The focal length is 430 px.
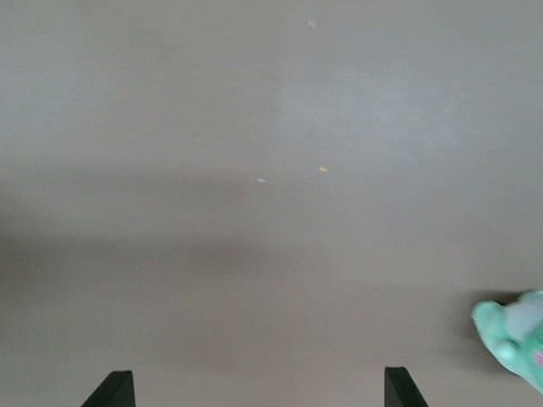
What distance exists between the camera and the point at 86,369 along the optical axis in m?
0.613

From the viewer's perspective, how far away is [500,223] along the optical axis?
0.543 m

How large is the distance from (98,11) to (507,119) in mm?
527

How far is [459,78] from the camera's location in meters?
0.521

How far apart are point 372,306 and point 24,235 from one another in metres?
0.487

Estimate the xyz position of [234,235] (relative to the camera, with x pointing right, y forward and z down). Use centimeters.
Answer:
(-4.9, 57.0, 4.3)

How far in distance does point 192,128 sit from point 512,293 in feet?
1.575

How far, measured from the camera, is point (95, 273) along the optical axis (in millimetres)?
591

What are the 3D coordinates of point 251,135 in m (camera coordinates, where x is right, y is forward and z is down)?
(-0.025, 0.550, -0.087)

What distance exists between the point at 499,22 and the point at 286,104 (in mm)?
275

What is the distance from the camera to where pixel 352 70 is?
1.736 ft

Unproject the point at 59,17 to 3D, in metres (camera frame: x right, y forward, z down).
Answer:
(-0.262, 0.544, -0.231)

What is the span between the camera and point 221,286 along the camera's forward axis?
1.908 ft

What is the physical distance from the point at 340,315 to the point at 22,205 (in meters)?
0.458

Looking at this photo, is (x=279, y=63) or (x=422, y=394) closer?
(x=279, y=63)

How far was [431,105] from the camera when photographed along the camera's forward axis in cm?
52.9

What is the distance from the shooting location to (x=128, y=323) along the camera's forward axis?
1.962 feet

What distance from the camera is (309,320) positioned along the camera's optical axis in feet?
1.904

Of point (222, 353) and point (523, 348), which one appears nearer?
point (523, 348)

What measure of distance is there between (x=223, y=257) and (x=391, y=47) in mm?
343

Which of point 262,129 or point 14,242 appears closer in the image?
point 262,129

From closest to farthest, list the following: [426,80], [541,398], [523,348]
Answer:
[523,348]
[426,80]
[541,398]

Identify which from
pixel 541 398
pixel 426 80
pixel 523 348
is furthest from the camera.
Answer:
pixel 541 398
